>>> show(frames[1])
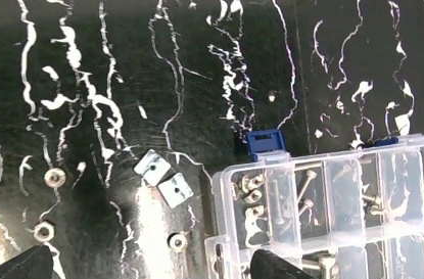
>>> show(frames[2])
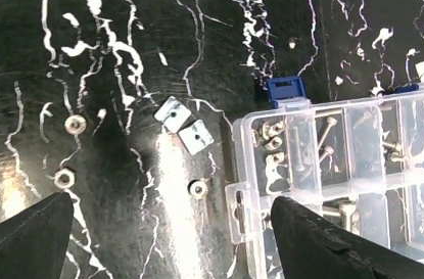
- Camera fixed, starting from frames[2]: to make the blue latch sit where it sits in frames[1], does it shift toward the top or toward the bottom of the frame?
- Toward the bottom.
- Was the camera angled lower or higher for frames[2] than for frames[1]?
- Lower.
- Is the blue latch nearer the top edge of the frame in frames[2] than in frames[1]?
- Yes.
